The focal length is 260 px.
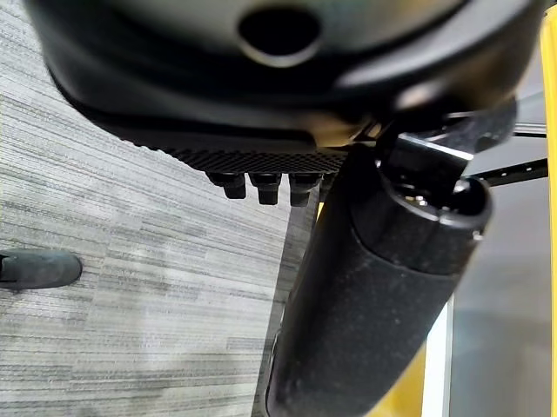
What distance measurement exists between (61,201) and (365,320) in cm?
60.0

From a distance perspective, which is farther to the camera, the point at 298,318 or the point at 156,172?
the point at 156,172

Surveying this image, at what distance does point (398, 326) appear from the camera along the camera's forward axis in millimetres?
67

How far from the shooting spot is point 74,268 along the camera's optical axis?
470 mm

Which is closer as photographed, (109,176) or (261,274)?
(109,176)

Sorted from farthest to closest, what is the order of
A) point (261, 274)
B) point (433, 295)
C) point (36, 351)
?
point (261, 274)
point (36, 351)
point (433, 295)

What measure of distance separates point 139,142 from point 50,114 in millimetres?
608

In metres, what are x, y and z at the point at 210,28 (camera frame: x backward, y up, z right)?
(-0.041, 0.030, -0.012)

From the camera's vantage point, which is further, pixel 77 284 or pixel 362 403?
pixel 77 284

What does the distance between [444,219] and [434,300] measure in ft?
0.070

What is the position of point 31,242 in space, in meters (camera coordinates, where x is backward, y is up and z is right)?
(-0.451, -0.040, -0.445)

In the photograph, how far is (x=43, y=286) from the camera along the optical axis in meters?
0.442

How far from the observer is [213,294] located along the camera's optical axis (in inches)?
24.40

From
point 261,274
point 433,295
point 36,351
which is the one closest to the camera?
point 433,295

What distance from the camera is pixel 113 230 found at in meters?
0.517

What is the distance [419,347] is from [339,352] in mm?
21

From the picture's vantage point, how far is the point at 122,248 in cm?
52.3

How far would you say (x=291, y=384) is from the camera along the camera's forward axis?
8.1 centimetres

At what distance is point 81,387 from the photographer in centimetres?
47.0

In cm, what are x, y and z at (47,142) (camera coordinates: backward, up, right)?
(-47.5, 13.9, -44.0)

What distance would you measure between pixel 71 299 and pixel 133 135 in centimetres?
57.0

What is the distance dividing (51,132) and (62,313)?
0.328 m

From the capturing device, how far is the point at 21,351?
43.0 centimetres
